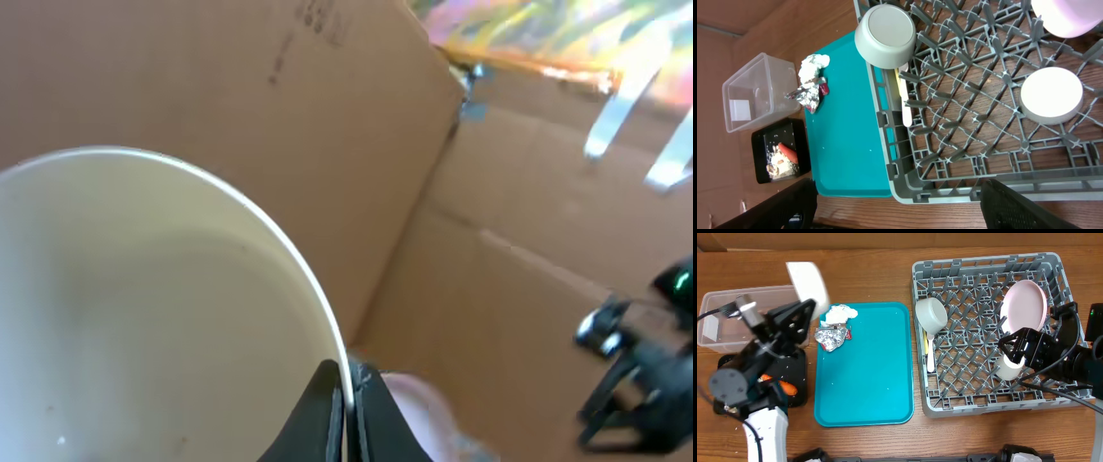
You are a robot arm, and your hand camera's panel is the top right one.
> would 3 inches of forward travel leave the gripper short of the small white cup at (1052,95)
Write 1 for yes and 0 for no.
1
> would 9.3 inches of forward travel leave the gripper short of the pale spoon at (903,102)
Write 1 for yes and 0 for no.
1
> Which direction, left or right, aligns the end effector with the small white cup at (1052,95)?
right
